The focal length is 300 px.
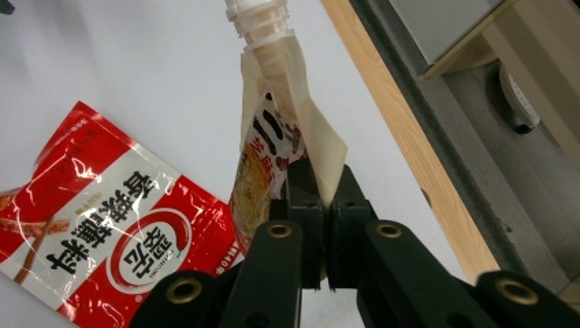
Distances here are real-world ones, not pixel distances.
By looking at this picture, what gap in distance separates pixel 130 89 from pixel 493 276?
0.38 metres

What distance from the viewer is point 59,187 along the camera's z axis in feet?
0.87

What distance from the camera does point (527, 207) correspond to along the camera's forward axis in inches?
54.91

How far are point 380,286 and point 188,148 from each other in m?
0.31

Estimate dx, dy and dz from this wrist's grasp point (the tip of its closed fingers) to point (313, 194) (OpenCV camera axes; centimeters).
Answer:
(-0.2, 0.2, -2.8)

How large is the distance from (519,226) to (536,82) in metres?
0.64

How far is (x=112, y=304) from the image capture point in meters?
0.26

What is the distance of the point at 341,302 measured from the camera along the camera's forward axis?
329 mm

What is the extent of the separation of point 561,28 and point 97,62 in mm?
1395

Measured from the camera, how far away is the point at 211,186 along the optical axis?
332mm

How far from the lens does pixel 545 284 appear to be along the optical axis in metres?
1.25

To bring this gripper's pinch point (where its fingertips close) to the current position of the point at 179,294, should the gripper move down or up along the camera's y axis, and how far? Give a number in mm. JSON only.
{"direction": "down", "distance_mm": 18}

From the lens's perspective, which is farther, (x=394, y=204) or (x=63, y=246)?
(x=394, y=204)

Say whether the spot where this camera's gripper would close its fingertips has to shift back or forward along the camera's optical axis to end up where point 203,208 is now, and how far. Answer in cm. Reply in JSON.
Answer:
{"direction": "forward", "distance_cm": 20.1}

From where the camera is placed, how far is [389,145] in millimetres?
441

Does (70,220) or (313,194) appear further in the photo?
(70,220)

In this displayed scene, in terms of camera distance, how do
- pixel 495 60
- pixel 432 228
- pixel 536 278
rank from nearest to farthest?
pixel 432 228 < pixel 536 278 < pixel 495 60

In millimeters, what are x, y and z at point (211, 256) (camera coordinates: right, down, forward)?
(-76, 91, 291)

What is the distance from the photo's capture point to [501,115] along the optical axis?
1.60 m

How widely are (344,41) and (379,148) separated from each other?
8.50 inches

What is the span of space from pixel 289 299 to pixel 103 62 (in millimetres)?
393

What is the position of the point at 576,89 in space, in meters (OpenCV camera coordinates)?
(1.004, -0.260, 1.033)

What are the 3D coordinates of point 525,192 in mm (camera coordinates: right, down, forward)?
(1151, 137, 1432)

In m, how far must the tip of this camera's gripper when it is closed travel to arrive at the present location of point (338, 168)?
0.03

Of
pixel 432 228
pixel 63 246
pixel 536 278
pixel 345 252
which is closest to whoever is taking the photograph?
pixel 345 252

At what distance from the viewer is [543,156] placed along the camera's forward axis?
158.5 centimetres

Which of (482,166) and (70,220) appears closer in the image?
(70,220)
